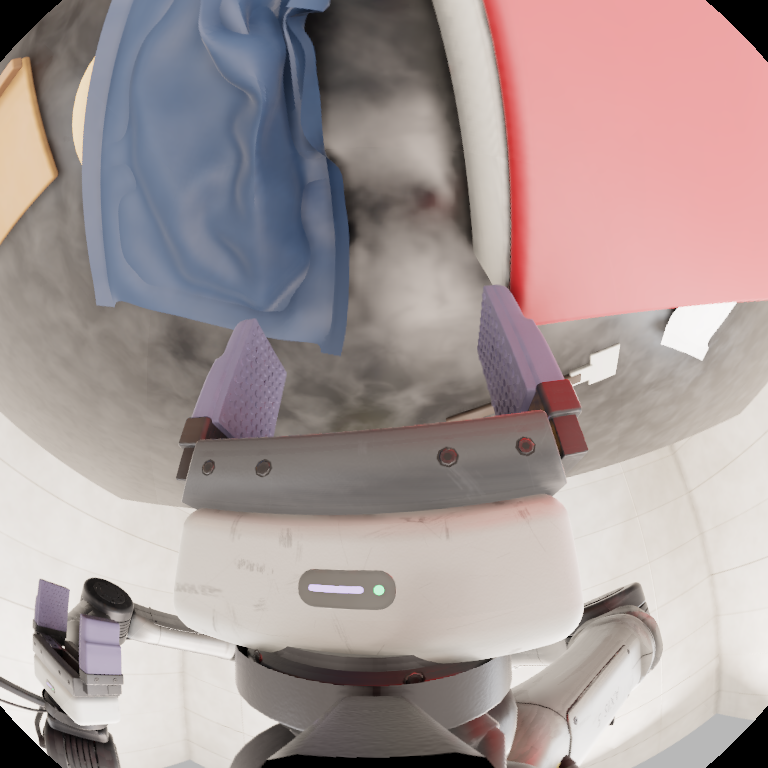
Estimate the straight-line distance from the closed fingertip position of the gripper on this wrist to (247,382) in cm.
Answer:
5.6

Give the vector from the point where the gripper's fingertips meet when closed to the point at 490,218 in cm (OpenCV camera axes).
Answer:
(5.1, -4.9, -1.9)

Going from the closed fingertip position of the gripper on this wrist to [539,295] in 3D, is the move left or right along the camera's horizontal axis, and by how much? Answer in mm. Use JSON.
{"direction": "right", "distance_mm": 69}

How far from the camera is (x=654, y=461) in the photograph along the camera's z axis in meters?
1.354

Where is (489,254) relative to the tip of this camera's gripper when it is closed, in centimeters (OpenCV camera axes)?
(5.5, -3.9, -0.1)

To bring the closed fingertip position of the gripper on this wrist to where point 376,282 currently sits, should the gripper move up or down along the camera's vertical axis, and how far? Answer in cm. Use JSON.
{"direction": "up", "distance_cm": 4.0}

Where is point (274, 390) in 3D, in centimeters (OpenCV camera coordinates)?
(-5.0, 0.3, 13.2)

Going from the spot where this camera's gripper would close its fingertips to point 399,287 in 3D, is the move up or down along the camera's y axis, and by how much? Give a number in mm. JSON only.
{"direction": "up", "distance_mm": 38}

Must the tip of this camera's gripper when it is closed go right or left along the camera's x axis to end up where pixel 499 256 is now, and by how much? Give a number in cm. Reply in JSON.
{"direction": "right", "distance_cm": 5.4}

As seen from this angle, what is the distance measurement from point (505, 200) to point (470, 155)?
0.041 meters

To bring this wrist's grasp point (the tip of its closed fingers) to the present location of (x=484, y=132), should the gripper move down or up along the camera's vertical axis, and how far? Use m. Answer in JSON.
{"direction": "up", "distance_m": 0.071}

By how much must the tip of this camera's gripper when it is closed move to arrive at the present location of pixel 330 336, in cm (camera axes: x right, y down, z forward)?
(-2.8, -0.7, 5.5)

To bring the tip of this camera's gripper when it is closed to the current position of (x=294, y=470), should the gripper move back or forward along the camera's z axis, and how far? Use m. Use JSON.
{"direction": "back", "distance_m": 0.064}

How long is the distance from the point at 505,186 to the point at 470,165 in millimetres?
42

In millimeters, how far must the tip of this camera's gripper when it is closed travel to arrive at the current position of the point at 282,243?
65

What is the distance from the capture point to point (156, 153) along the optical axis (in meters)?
0.083

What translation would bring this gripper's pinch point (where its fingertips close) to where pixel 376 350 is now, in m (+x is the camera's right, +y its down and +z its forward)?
(0.000, -0.003, 0.095)

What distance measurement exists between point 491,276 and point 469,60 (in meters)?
0.100

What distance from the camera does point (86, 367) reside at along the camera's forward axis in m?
0.215

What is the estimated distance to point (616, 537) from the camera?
1.179 meters
